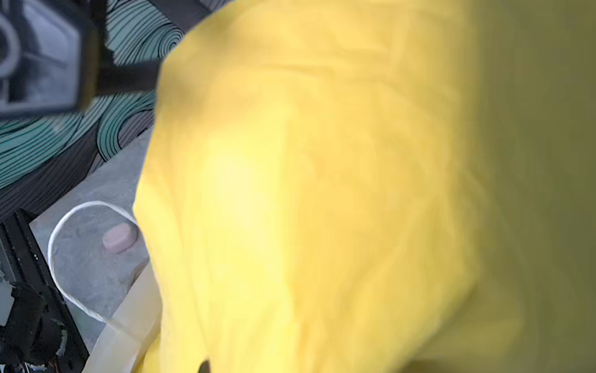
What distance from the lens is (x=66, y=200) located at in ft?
2.366

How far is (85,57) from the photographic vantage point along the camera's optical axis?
5.7cm

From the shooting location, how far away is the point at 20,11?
54 millimetres

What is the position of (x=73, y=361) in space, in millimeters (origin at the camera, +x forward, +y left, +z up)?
(541, 343, -252)

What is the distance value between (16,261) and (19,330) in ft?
0.884

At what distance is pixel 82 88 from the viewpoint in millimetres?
58

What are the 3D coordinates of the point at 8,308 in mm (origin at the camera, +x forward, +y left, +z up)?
(438, 373, -149)

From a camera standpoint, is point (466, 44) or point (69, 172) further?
point (69, 172)

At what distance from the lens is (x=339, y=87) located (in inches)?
2.39

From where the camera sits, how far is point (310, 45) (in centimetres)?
6.5

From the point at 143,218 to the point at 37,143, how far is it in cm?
75.7

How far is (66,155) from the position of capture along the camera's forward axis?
74.4cm

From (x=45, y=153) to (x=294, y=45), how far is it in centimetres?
82.9

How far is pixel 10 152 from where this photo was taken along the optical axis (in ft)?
2.144

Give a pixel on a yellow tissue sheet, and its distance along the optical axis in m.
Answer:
(399, 183), 0.057 m

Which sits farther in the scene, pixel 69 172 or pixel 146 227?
pixel 69 172

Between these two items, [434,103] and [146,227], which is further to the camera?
[146,227]
